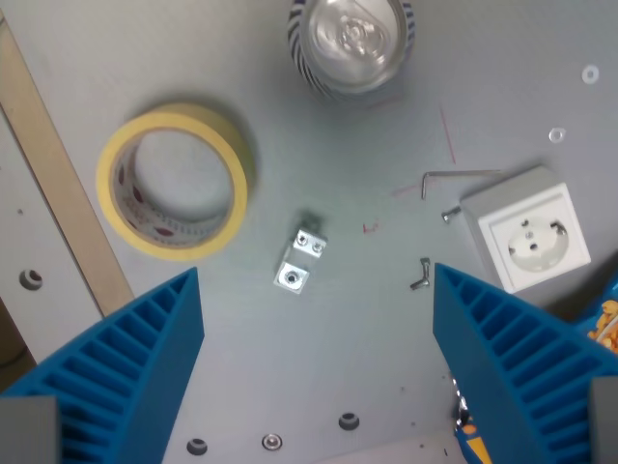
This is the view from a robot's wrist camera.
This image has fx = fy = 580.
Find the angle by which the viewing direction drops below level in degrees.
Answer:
71°.
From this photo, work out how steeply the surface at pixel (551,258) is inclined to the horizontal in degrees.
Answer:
50°.
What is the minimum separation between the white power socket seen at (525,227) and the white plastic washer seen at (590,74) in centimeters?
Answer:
6.2cm.
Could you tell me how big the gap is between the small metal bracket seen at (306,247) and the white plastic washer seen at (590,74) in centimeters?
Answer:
20.7cm.
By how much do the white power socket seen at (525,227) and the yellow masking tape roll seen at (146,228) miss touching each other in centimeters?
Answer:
15.1cm.
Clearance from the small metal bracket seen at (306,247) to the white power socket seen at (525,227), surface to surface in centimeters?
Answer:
10.0cm.
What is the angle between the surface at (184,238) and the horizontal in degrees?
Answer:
87°.
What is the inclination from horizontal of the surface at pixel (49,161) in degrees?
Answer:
2°.
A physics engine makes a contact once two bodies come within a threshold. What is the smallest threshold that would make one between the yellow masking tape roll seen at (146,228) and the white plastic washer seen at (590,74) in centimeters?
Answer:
23.3cm.
